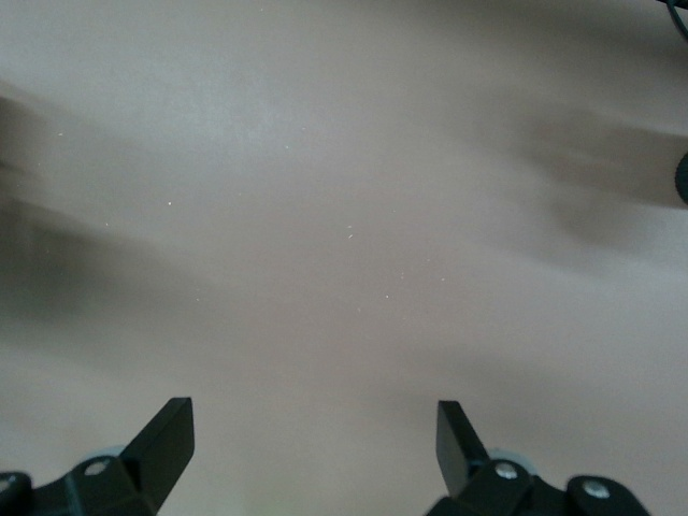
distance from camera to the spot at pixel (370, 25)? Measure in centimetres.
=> 56.9
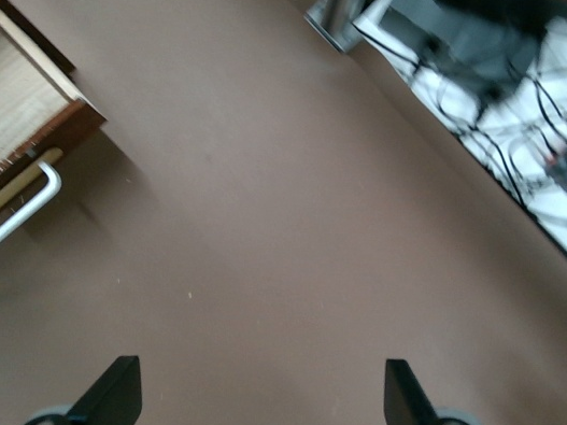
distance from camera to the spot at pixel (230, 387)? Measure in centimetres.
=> 59.3
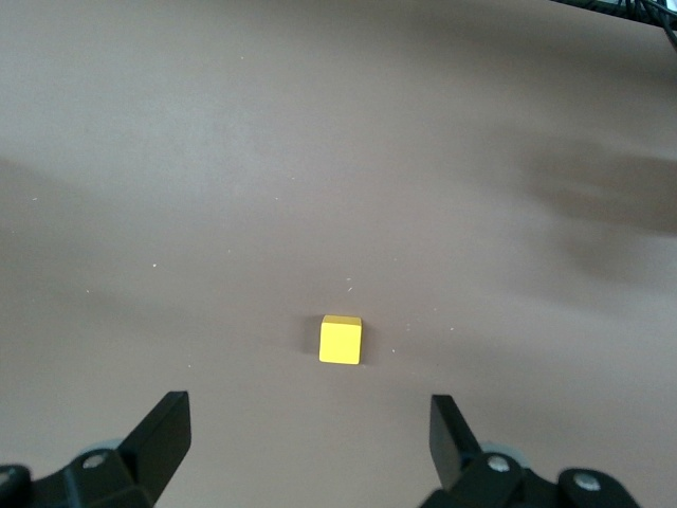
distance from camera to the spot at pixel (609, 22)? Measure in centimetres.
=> 51.8
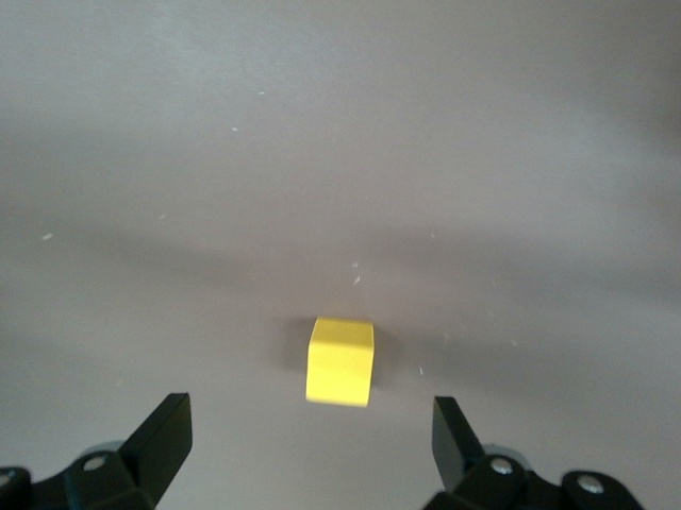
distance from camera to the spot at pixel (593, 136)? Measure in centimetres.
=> 30.7
